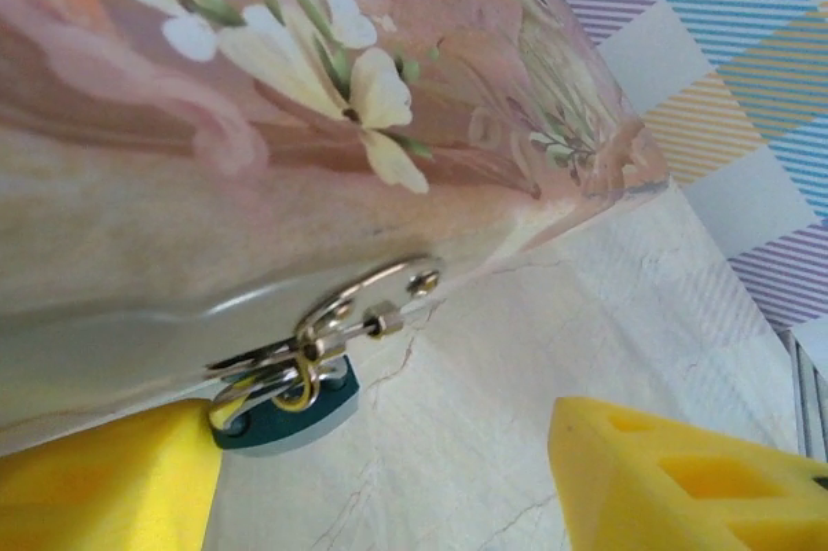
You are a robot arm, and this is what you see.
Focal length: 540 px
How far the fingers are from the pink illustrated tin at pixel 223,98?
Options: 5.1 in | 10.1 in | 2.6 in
2.6 in
